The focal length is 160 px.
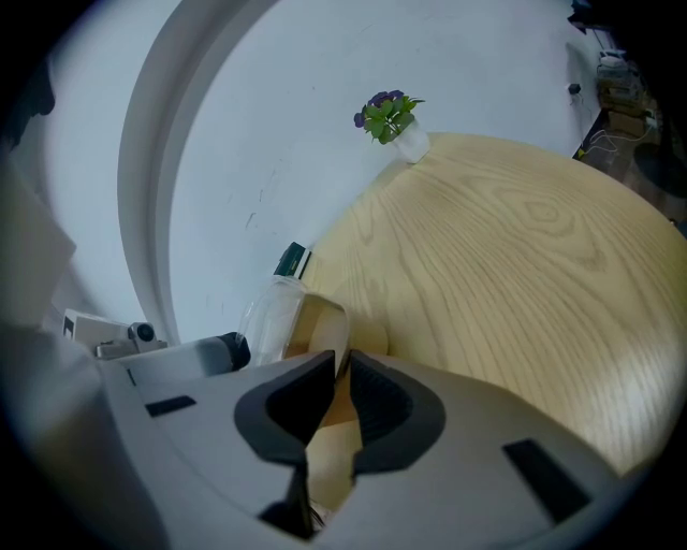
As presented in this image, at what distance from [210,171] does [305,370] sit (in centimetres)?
63.7

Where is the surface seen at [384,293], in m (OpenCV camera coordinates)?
(0.047, 0.025, 0.186)

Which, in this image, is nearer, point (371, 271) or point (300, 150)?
point (371, 271)

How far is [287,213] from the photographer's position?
1.649 feet

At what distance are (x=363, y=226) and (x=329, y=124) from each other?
1.038 ft

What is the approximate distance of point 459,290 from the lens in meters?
0.117

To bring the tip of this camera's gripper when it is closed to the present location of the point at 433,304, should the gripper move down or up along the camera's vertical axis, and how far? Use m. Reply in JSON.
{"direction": "up", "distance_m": 0.025}

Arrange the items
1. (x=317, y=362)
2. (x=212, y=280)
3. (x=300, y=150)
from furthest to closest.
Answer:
(x=212, y=280) > (x=300, y=150) > (x=317, y=362)

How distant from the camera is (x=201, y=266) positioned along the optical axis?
0.613m

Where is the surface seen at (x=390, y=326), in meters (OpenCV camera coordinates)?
(0.047, 0.054, 0.158)

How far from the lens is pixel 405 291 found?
16.4 cm

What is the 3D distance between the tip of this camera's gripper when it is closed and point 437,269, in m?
0.119

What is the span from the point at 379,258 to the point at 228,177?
1.763 feet

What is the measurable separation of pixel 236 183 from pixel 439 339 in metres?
0.621

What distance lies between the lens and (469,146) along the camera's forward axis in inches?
6.70

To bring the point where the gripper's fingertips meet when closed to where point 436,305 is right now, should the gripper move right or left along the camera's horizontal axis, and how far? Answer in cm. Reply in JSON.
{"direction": "right", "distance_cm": 8.7}

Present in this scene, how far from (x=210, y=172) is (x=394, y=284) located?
63.0cm

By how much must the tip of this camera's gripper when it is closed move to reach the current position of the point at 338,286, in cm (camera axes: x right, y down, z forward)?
(-0.3, -2.9, 17.7)

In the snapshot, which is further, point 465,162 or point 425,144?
point 425,144

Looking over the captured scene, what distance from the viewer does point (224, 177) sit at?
40.7 cm

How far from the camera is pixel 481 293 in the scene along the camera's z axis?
101mm

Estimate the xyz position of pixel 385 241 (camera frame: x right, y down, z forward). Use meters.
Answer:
(0.062, -0.047, 0.235)

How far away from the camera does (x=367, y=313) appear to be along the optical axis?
0.636 ft

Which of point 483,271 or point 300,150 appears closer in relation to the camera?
point 483,271

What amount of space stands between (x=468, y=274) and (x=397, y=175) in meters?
0.287

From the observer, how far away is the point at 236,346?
0.246 ft

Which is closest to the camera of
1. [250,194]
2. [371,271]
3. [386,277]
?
[386,277]
